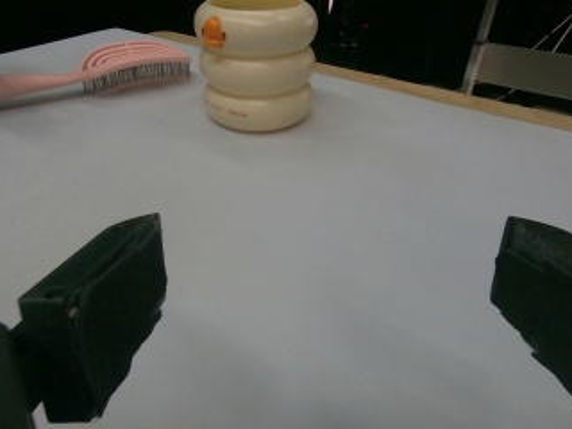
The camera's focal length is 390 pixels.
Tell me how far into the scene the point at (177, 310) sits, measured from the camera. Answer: 0.19 m.
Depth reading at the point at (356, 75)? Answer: 0.53 m.
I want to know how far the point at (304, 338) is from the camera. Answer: 0.18 m.
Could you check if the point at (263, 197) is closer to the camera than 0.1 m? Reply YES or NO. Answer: NO.
